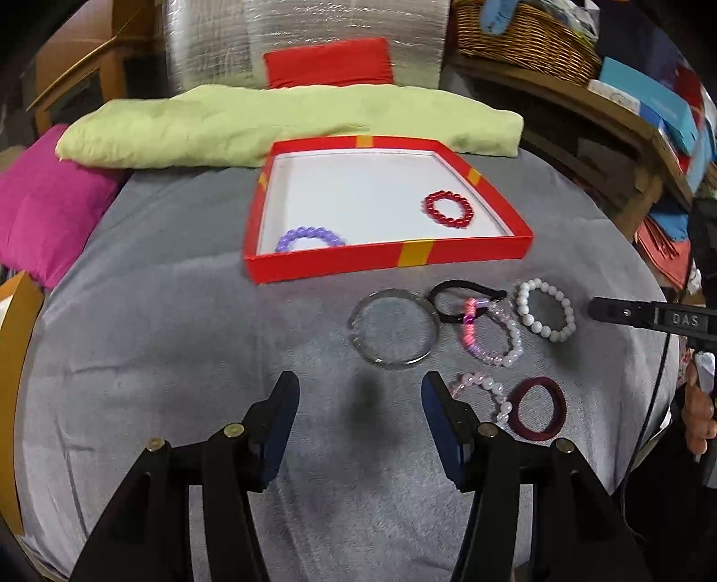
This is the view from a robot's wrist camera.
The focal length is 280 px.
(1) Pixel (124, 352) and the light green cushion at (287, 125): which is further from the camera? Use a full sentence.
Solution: In terms of distance to the camera, between pixel (124, 352) and the light green cushion at (287, 125) the larger belongs to the light green cushion at (287, 125).
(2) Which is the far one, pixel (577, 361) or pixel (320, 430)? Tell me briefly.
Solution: For pixel (577, 361) versus pixel (320, 430), the deeper object is pixel (577, 361).
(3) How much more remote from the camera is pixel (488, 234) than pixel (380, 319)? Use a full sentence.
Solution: The offset in depth of pixel (488, 234) relative to pixel (380, 319) is 6.4 cm.
